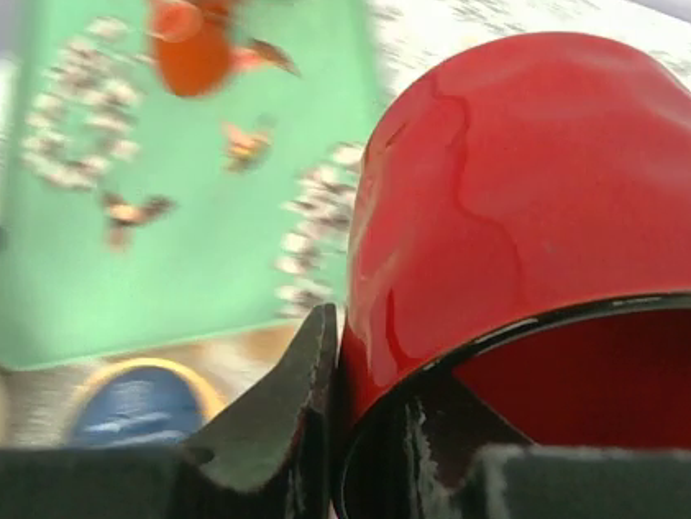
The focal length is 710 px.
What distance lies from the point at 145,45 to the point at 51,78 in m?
0.086

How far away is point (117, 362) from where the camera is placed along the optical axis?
19.16 inches

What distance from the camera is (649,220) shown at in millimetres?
96

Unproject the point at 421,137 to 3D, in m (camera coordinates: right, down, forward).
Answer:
(0.014, -0.023, 0.131)

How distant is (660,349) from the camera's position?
150 millimetres

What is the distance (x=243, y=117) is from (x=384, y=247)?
0.453 meters

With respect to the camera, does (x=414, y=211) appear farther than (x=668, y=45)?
No

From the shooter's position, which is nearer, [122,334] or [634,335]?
[634,335]

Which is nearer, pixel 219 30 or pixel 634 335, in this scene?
pixel 634 335

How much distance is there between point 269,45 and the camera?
575 mm

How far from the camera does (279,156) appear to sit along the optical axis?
0.528 metres

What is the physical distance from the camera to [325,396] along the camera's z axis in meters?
0.096

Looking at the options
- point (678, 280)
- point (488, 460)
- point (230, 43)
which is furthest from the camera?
point (230, 43)

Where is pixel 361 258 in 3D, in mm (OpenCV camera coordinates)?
(3, 0, 125)

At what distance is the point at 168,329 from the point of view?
0.488 metres

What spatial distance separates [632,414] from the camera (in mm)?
149

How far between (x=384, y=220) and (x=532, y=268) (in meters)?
0.035

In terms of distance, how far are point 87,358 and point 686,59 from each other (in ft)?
1.541

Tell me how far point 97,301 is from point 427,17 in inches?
13.09

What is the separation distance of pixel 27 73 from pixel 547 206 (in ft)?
2.028

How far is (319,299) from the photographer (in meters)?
0.475

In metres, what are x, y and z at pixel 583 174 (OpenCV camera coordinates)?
(0.036, -0.013, 0.105)

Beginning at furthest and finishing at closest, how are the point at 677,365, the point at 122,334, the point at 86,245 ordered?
the point at 86,245 > the point at 122,334 > the point at 677,365
